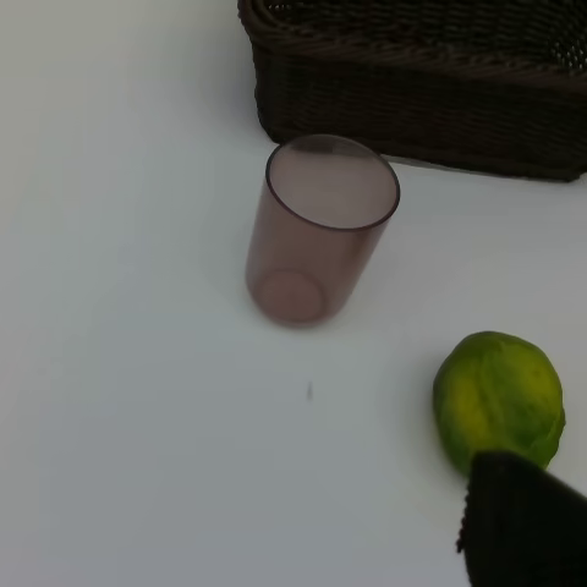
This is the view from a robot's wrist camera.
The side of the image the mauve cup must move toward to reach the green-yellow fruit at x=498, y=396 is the right.
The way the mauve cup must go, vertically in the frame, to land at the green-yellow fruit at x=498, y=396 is down.
